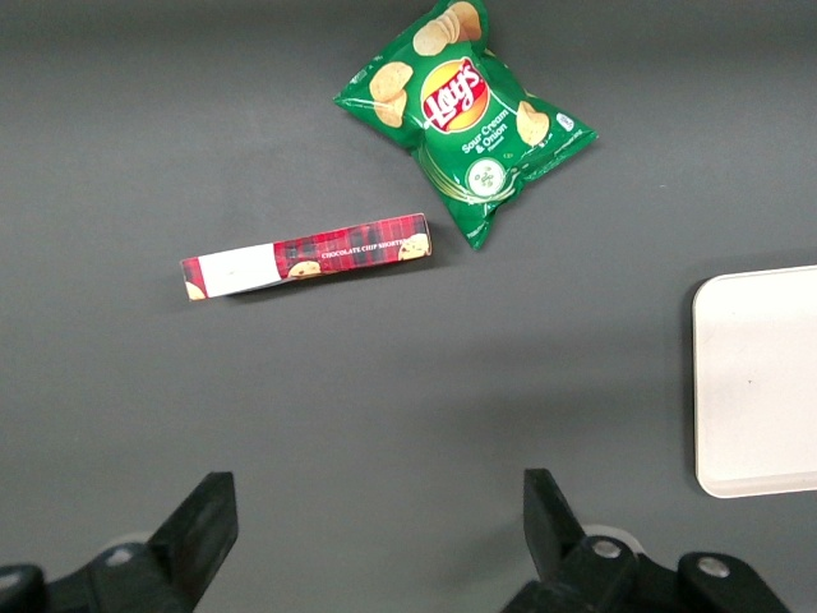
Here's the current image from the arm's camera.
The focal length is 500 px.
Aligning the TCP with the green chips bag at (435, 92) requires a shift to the right.
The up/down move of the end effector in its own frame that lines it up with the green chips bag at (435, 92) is 0.201 metres up.
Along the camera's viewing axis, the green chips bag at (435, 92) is 0.446 metres out.
